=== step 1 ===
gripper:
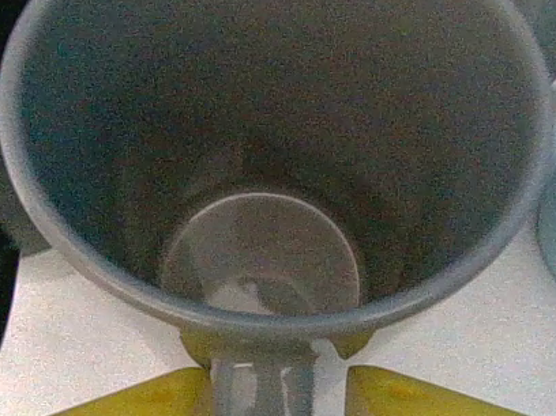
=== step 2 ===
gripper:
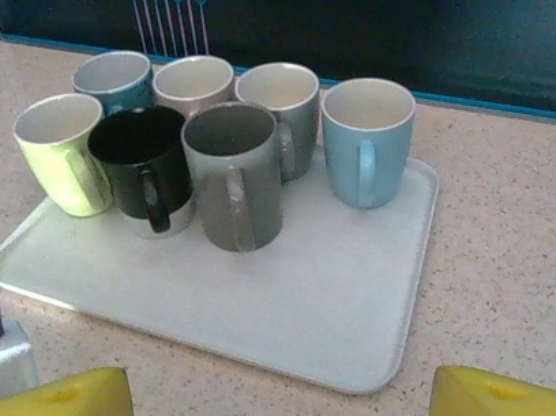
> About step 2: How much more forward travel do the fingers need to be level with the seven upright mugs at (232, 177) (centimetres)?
31 centimetres
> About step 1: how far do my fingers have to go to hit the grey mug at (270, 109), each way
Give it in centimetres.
0 centimetres to the left, 3 centimetres up and 6 centimetres forward
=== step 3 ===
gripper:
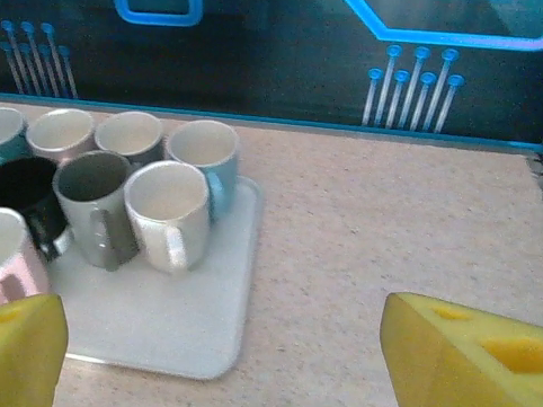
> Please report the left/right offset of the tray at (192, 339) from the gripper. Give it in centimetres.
3 centimetres to the left
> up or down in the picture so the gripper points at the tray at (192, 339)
down
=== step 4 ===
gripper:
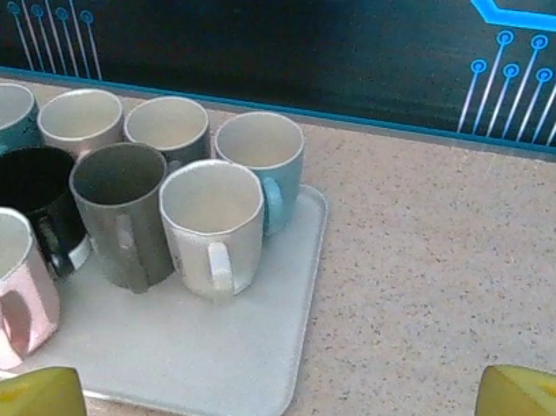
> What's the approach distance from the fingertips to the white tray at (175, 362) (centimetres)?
27 centimetres
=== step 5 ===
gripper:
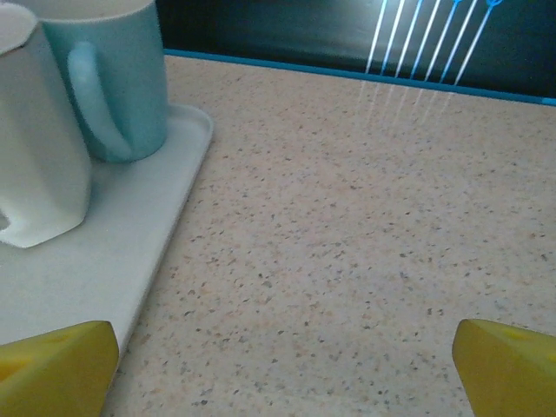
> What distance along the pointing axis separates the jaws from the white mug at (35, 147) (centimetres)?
9 centimetres
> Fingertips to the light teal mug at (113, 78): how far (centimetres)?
18 centimetres
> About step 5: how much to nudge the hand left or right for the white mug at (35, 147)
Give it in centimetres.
12 centimetres to the left
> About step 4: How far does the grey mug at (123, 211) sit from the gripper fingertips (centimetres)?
34 centimetres
